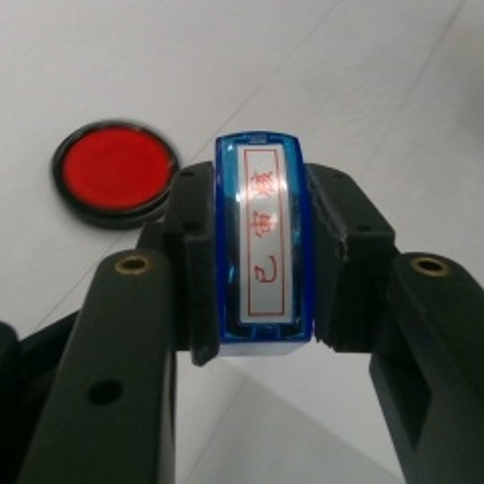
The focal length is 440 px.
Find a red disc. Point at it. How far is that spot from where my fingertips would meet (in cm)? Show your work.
Where the fingertips would meet: at (247, 223), depth ≈ 10.8 cm
Red disc: at (115, 166), depth ≈ 23.7 cm
Ahead = object depth - fingertip depth = 23.7 - 10.8 = 12.9 cm
Right of the fingertips ≈ -6.5 cm
Down from the fingertips ≈ -3.6 cm
Straight-line distance = √(ahead² + right² + down²) = √(12.9² + (-6.5)² + (-3.6)²) = 14.9 cm
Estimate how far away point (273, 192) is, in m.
0.105
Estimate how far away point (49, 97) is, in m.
0.270
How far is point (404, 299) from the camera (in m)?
0.074
